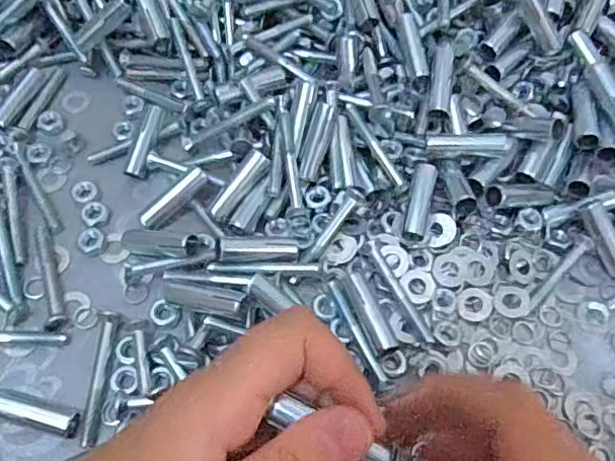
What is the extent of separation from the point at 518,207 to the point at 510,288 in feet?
0.146

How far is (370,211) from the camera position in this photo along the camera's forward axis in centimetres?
29.0

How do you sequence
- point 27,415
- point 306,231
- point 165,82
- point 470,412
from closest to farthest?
point 470,412, point 27,415, point 306,231, point 165,82

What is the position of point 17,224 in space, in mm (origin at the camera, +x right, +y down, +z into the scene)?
(-142, -3, 276)

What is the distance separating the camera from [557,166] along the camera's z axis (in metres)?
0.297

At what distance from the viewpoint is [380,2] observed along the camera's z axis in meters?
0.322

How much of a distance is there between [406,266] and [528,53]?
139 mm

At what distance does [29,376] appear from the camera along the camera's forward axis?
0.246 m

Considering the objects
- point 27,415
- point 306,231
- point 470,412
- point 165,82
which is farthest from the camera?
point 165,82

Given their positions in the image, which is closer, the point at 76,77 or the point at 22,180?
the point at 22,180

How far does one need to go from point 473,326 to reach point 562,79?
14.7cm

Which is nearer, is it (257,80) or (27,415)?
(27,415)

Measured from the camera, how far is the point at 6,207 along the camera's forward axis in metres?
0.279

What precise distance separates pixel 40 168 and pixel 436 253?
21.0 cm

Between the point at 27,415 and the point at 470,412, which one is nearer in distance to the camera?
the point at 470,412

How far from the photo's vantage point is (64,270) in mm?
271

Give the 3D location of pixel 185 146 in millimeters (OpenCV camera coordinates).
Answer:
(-66, -45, 305)

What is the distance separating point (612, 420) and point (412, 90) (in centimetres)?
18.5

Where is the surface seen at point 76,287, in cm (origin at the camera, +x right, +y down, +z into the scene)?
(-11.0, 2.7, 26.8)

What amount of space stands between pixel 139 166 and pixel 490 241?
7.26 inches

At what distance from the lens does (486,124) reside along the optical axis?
303mm

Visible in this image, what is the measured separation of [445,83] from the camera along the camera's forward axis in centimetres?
29.4

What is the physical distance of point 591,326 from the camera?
0.898ft
